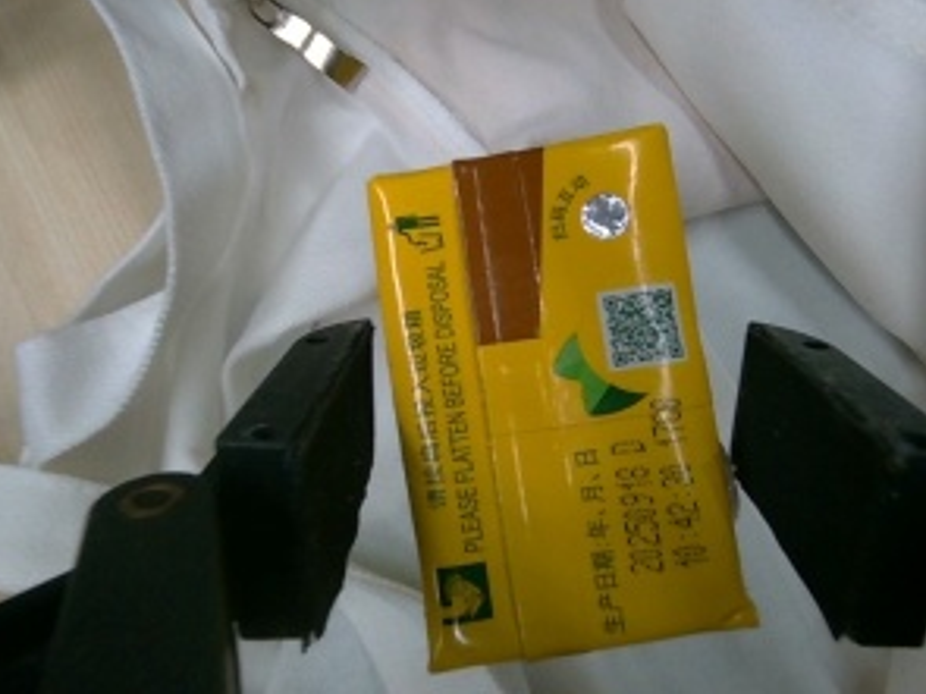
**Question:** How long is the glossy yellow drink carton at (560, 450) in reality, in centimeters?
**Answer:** Approx. 6.2 cm

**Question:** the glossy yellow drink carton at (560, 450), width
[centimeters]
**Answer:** Approx. 3.8 cm

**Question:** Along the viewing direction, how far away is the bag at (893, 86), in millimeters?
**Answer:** Approx. 170 mm

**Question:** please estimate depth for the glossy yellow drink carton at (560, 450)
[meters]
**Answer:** Approx. 0.083 m

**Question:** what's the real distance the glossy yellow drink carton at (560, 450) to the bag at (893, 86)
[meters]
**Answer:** Approx. 0.148 m

